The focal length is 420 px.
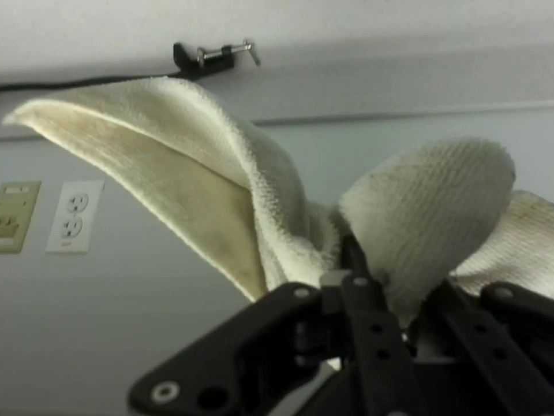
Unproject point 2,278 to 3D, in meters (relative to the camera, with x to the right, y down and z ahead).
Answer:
(-0.421, 0.109, 0.664)

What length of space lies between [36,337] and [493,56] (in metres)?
0.760

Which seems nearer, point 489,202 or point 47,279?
point 489,202

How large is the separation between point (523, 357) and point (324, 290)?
0.187ft

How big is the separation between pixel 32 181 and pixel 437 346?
2.535 feet

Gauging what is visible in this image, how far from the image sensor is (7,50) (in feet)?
2.261

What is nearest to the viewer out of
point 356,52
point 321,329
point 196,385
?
point 196,385

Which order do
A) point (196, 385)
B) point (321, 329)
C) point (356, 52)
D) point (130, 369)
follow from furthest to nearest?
point (356, 52) → point (130, 369) → point (321, 329) → point (196, 385)

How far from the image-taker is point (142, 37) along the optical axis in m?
0.639

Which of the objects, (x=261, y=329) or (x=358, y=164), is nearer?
(x=261, y=329)

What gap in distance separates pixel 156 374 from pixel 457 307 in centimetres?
7.6

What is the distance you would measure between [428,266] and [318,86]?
21.75 inches

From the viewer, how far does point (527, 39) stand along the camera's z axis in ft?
1.869

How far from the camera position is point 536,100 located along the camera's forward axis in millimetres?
553

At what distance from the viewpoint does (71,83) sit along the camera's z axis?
0.739 metres

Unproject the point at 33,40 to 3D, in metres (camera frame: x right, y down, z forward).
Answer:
(-0.373, -0.258, 0.665)

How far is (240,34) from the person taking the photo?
2.035ft

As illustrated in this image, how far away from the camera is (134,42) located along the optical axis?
2.134ft

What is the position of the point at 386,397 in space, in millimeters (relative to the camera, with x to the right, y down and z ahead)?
(19, 33, 74)

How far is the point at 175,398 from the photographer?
84 millimetres

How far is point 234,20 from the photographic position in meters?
0.597

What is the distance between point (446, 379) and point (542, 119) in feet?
1.883

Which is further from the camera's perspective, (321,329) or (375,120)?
(375,120)
